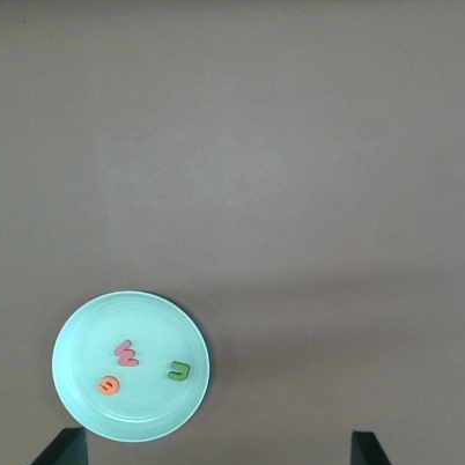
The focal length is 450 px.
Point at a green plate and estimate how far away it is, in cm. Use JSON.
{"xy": [155, 407], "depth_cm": 59.1}
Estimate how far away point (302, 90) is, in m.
0.551
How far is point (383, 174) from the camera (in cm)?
56.6
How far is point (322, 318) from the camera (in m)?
0.587
